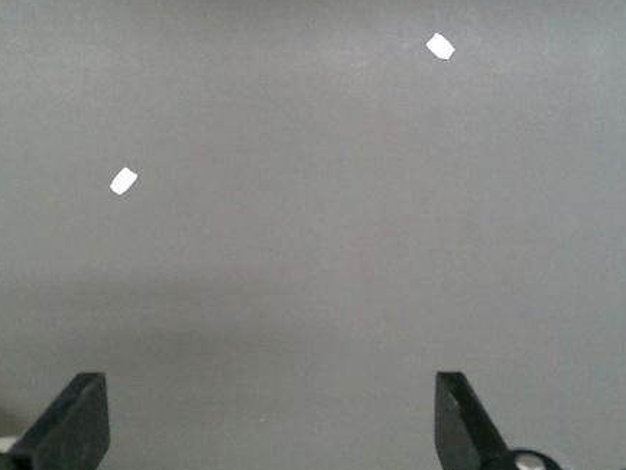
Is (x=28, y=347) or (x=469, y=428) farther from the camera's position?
(x=28, y=347)

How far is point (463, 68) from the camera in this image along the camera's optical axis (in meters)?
0.563

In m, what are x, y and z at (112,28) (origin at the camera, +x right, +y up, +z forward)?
(-0.197, 0.203, 0.547)

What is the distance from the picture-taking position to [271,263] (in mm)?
606

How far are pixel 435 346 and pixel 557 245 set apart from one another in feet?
0.545

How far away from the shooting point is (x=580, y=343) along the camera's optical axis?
2.092 feet

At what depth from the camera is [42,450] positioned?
0.113 m

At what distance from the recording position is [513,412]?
66.5cm

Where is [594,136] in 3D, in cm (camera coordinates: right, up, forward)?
(28.6, 10.0, 58.3)

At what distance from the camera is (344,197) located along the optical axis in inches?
23.27

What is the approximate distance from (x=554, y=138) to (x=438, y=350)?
25.4 cm

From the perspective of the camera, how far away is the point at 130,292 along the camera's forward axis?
0.609 metres

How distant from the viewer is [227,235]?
59.7 centimetres

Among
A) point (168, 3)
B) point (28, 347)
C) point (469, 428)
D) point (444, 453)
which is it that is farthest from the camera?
point (28, 347)

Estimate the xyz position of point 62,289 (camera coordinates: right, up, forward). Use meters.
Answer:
(-0.263, -0.057, 0.607)

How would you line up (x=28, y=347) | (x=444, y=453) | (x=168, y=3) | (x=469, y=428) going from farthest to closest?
(x=28, y=347) → (x=168, y=3) → (x=444, y=453) → (x=469, y=428)

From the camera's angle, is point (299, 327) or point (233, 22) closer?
point (233, 22)

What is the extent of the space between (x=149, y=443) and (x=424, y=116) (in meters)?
0.461

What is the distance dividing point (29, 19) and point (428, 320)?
508 mm

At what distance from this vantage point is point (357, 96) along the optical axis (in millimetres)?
568

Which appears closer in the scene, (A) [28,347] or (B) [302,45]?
(B) [302,45]

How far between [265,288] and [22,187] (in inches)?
10.60

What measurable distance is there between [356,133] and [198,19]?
19.3 centimetres
